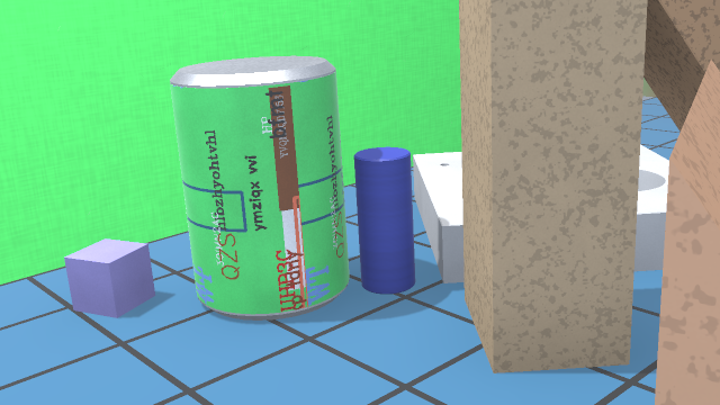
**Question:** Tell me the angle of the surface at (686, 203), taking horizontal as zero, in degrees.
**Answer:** 90°

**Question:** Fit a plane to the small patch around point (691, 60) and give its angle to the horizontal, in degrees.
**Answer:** 56°

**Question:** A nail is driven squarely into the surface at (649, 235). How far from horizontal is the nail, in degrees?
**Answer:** 0°

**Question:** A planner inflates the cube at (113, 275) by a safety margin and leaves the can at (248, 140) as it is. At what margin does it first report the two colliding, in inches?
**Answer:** 0.9 inches

